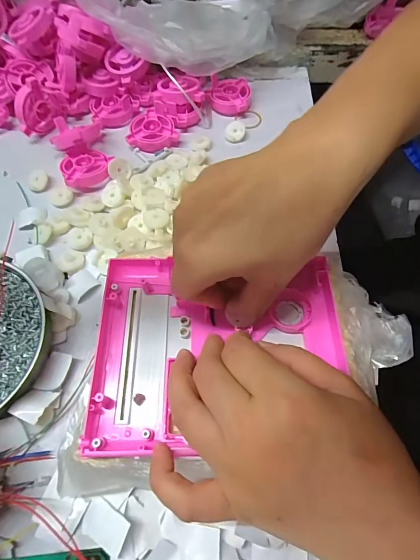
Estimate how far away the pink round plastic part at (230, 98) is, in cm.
39.0
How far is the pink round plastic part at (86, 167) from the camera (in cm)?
33.7
